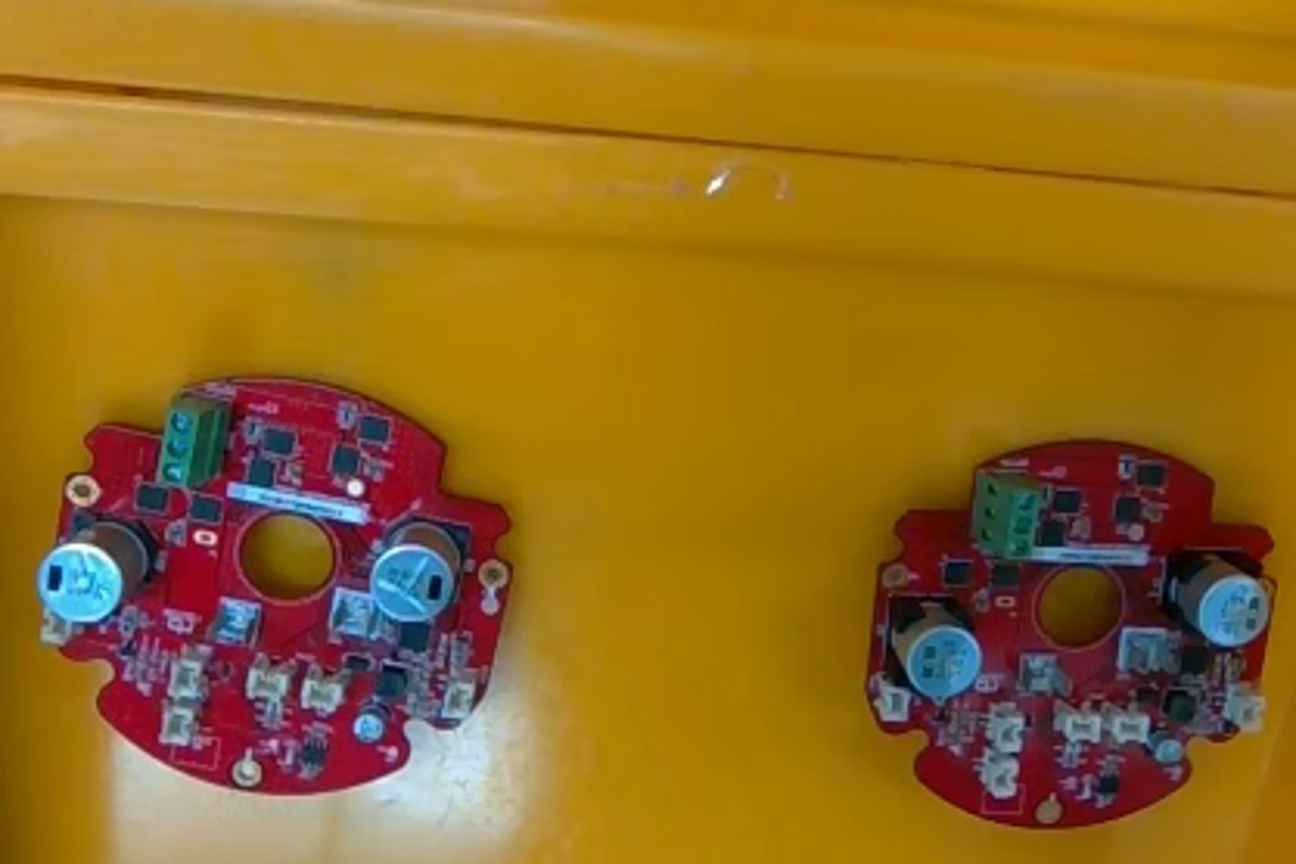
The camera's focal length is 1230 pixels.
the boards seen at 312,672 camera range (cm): 26
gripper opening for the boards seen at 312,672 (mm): 93
